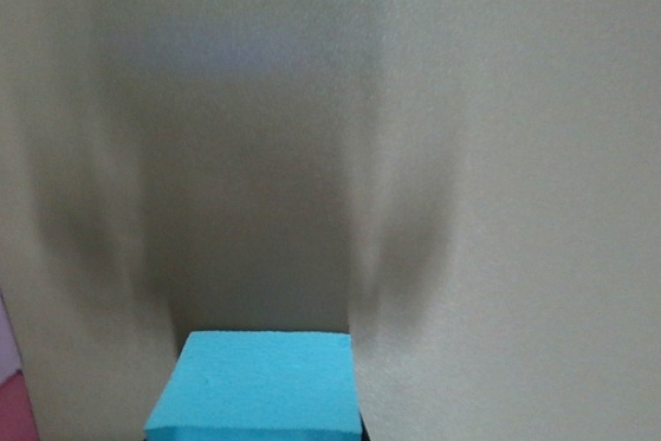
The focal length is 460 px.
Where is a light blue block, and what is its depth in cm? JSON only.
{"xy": [254, 423], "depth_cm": 12.0}
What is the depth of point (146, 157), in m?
0.154
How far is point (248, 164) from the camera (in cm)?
15.3
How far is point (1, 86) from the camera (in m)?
0.150
